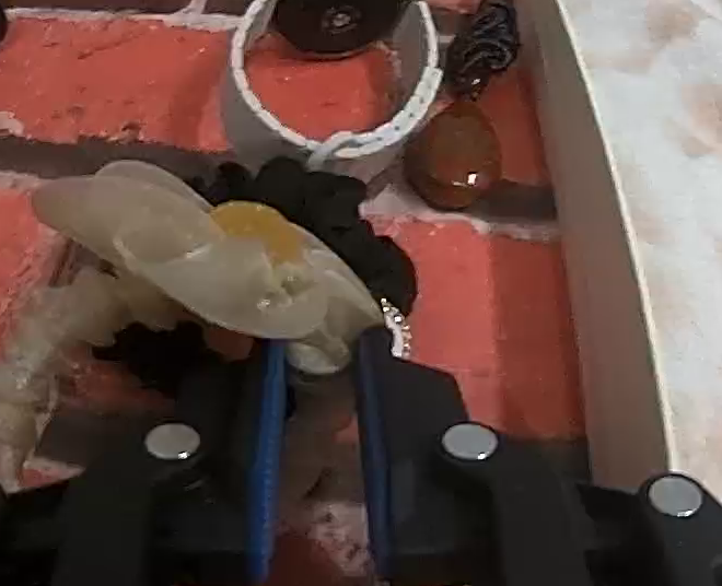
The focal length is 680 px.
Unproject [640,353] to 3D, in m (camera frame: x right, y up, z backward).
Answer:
(0.052, -0.013, -0.119)

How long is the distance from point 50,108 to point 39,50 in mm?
33

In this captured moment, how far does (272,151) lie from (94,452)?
0.08 metres

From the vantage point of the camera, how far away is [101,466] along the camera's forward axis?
0.08m

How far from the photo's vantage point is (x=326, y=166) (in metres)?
0.15

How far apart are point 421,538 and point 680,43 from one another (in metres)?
0.20

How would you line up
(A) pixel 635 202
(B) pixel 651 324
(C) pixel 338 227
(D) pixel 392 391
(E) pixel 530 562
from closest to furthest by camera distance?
(E) pixel 530 562 → (D) pixel 392 391 → (B) pixel 651 324 → (C) pixel 338 227 → (A) pixel 635 202

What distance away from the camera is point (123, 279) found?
10.7cm

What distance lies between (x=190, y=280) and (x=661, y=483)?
2.77 inches

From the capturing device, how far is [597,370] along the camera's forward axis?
13.8cm

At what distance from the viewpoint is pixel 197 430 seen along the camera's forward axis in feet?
0.28

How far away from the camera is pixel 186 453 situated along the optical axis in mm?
81

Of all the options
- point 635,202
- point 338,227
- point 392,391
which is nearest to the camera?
point 392,391

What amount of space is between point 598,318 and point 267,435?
8.4 centimetres

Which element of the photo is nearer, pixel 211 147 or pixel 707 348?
pixel 707 348

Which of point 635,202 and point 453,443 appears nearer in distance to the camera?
point 453,443

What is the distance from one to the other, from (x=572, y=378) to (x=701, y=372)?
0.03m

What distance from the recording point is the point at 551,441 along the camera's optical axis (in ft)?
0.46

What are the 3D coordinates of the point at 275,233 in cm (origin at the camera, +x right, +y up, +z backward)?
(-1.4, 1.0, -10.9)

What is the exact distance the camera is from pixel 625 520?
0.250ft

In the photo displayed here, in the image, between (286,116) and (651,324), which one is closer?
(651,324)

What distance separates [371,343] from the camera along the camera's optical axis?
107mm

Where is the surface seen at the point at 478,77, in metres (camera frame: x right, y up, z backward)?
(0.036, 0.063, -0.190)
